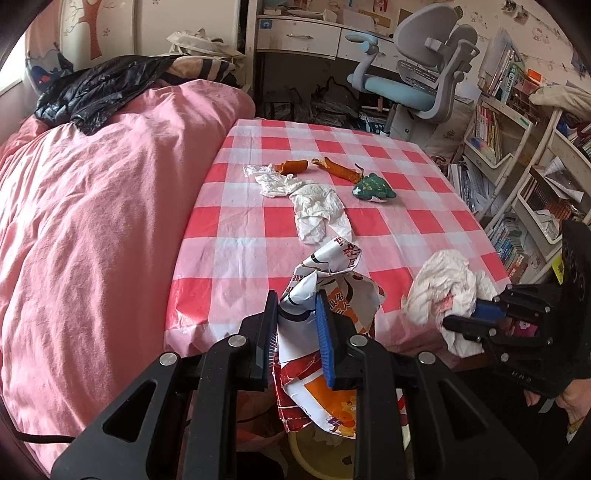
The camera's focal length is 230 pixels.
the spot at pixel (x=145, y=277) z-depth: 19 cm
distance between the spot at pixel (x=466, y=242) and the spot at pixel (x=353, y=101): 153 cm
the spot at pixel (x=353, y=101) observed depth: 142 cm
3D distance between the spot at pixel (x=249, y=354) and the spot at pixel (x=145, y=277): 18 cm
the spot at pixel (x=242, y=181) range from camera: 33 cm
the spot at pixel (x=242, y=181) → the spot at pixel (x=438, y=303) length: 30 cm
